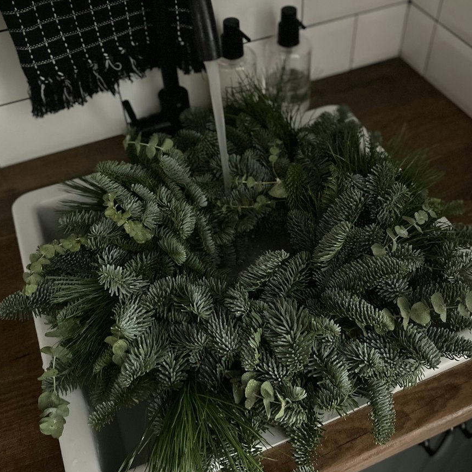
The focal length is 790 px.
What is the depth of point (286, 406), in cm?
90.3
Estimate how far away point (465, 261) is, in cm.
98.4
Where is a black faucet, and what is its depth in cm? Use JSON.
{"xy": [195, 0], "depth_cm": 93.0}
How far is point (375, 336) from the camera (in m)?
0.942
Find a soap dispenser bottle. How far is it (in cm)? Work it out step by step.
Pixel: (290, 61)
Edges: (286, 6), (293, 104)
Size in the image = √((293 - 286)² + (104 - 6)²) = 98 px
Actual size ≈ 16.5 cm
Distance = focal length · actual size / size in the image = 790 · 16.5 / 98 = 133.0 cm
